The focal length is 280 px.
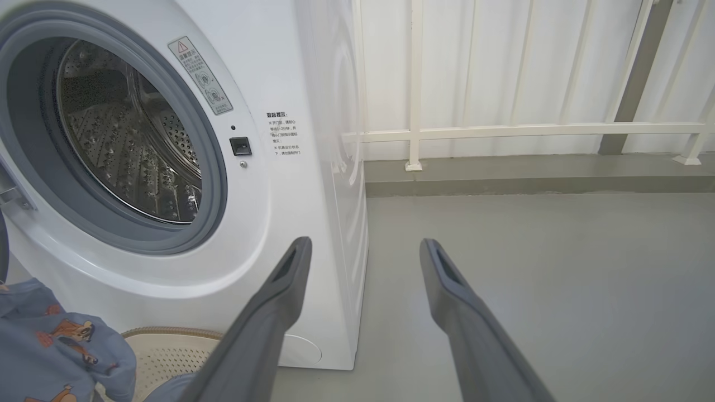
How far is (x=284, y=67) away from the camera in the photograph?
0.255 m

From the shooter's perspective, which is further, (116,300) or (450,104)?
(450,104)

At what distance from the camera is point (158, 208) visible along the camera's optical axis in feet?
1.649

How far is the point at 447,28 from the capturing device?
95.0 centimetres

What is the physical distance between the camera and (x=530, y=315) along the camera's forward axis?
0.599m

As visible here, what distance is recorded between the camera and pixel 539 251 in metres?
0.779

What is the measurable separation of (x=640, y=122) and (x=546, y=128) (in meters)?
0.363

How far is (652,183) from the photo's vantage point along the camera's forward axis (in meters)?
0.968

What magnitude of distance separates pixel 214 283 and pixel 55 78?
0.366m

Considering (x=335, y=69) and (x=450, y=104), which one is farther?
(x=450, y=104)

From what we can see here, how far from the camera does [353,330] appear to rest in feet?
1.648

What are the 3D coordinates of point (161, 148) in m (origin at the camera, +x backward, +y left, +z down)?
(-0.567, 0.413, -0.111)

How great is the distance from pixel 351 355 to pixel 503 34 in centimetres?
109.8

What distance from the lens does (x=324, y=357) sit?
483 millimetres

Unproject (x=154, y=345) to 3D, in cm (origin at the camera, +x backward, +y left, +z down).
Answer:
(-49.2, 37.5, 26.7)

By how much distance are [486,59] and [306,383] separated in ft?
3.703

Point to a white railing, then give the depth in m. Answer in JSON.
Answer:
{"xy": [503, 131], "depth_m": 1.039}

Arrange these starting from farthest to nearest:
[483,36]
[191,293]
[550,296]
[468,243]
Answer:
1. [483,36]
2. [468,243]
3. [550,296]
4. [191,293]
